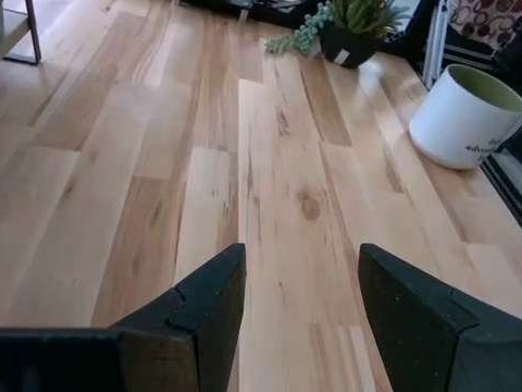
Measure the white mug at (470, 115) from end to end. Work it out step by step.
Physical size ≈ 12.2 cm
Edge pixels: (437, 162), (496, 80)
Size in the image = sqrt((496 - 437)^2 + (162 - 80)^2) = 101 px
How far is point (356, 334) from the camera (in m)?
0.24
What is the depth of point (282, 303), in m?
0.24
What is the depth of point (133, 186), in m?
0.28
